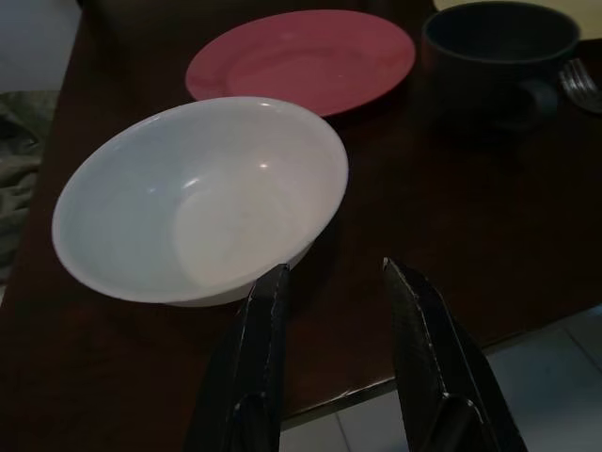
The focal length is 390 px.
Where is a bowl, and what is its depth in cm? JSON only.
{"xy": [216, 192], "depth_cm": 25.7}
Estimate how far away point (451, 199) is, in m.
0.244
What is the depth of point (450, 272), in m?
0.212
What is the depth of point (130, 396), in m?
0.189
